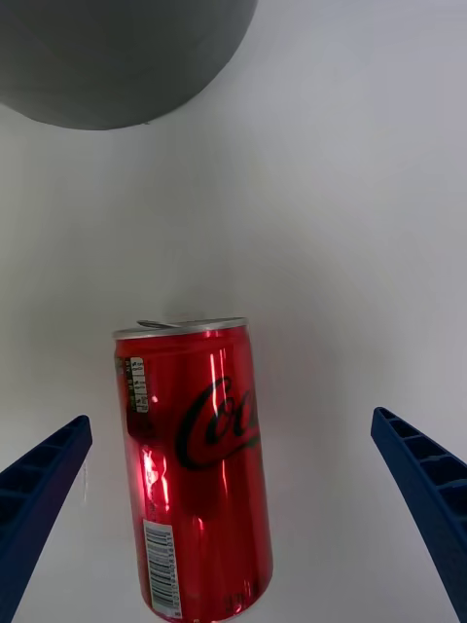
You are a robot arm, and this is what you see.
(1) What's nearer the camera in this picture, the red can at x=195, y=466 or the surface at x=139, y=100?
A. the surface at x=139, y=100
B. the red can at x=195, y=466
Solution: B. the red can at x=195, y=466
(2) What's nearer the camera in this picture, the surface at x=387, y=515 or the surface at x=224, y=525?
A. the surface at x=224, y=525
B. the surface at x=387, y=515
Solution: A. the surface at x=224, y=525
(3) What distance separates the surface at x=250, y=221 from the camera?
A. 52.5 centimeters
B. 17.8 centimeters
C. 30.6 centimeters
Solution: B. 17.8 centimeters
